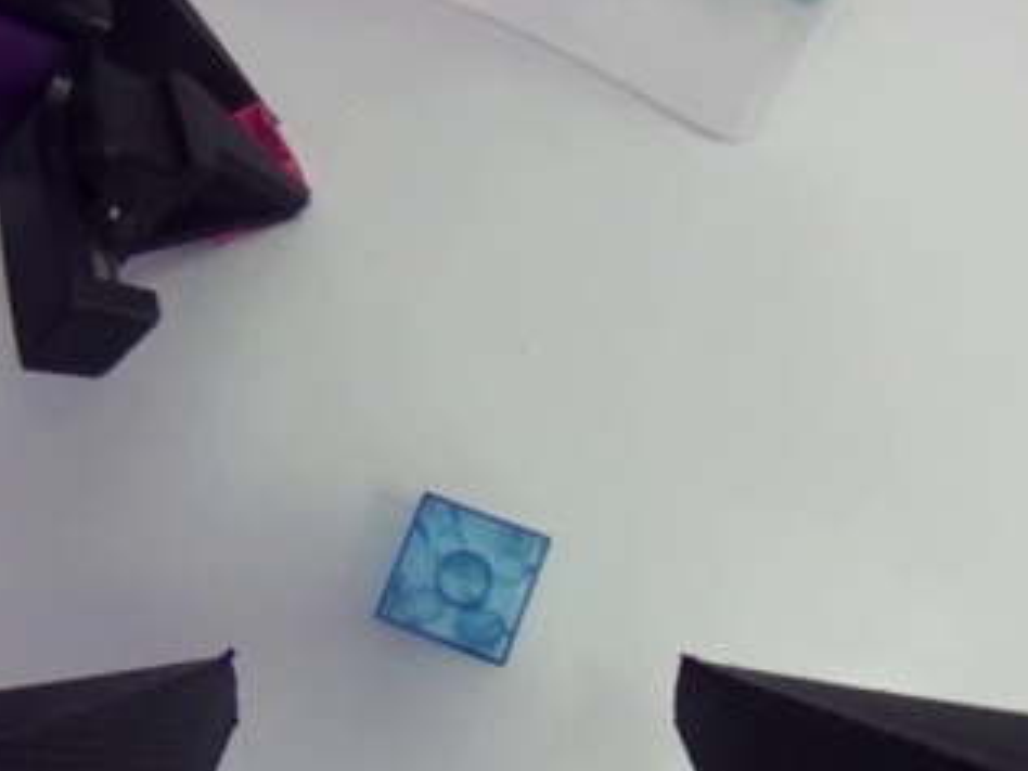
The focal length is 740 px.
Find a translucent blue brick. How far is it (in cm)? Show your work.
Position in the image: (470, 561)
Edge pixels: (397, 553), (525, 601)
Span in pixels = √((525 - 397)² + (601 - 553)²) = 137 px
True span ≈ 3.1 cm
Depth = focal length × true span / span in pixels = 740 × 3.1 / 137 = 16.7 cm
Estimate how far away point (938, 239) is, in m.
0.21
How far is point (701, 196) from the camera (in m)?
0.21
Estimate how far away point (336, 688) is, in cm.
18.3
